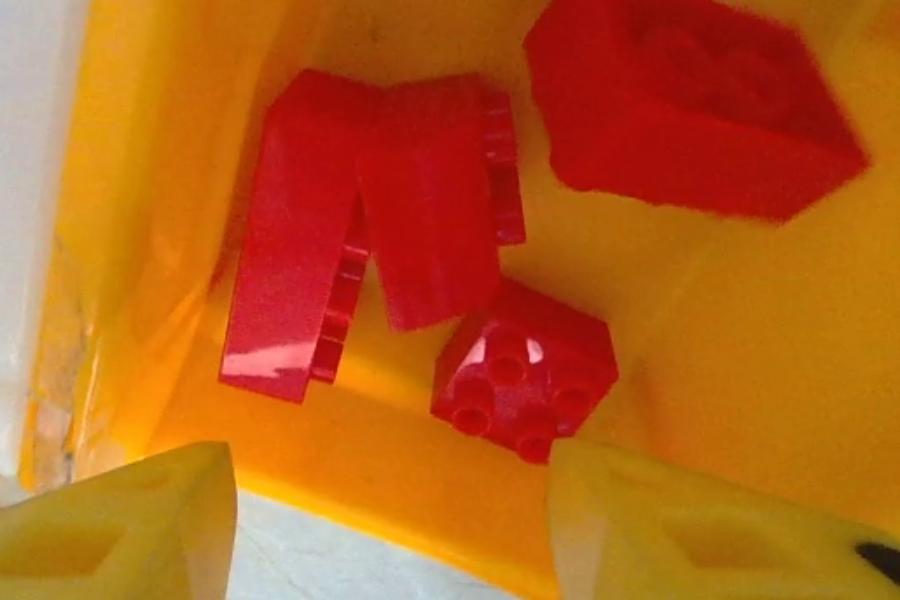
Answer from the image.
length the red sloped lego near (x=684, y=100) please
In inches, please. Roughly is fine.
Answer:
2 inches
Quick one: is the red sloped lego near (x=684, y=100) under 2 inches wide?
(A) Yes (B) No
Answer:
A
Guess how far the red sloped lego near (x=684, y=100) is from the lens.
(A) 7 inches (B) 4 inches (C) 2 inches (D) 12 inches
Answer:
B
